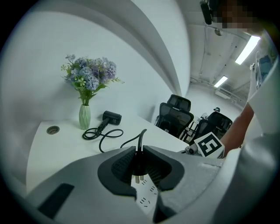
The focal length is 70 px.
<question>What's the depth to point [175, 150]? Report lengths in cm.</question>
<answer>From where the picture was taken, point [175, 150] is about 35.3 centimeters away.</answer>
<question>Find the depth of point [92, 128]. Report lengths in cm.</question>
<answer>From where the picture was taken, point [92, 128] is about 31.5 centimeters away.</answer>
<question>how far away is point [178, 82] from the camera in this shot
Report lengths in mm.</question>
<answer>The z-distance from the camera to point [178, 82] is 1176 millimeters.</answer>
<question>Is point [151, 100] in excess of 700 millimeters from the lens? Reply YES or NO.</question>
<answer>YES.</answer>
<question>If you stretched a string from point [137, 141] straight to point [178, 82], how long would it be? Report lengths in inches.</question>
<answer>The estimated distance from point [178, 82] to point [137, 141] is 54.4 inches.</answer>
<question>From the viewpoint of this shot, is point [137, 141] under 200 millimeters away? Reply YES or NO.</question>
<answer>NO.</answer>
